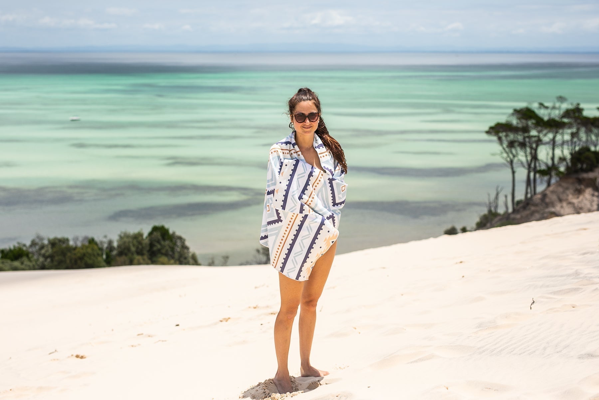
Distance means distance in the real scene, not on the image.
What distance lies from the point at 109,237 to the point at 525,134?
18.8 m

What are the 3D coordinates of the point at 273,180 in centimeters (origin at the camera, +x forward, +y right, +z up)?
(290, -14, 10)

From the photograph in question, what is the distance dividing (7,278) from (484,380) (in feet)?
27.3

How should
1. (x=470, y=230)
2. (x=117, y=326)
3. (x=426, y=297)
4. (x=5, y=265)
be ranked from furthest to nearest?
(x=470, y=230), (x=5, y=265), (x=117, y=326), (x=426, y=297)

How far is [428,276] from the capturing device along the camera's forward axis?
18.9ft

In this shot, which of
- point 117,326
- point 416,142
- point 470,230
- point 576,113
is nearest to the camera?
point 117,326

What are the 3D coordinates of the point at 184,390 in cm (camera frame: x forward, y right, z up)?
(364, -75, -124)

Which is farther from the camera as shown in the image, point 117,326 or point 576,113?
point 576,113

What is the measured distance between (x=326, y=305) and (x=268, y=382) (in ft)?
6.34

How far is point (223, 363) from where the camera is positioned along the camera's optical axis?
4.03 meters

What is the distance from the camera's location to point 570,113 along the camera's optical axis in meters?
26.1

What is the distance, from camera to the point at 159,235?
1523 centimetres

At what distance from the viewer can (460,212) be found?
22.2m

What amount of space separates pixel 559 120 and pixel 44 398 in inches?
1036

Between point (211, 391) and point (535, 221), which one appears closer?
point (211, 391)

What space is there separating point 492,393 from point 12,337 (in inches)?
199

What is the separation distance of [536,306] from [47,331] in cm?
481

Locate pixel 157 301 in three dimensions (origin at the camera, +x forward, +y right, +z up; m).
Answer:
(6.99, -1.77, -1.26)

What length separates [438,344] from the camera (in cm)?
339

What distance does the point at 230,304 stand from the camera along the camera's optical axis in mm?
6059

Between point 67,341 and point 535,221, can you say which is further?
point 535,221

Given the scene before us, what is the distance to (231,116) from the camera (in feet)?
185

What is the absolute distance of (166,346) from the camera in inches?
185
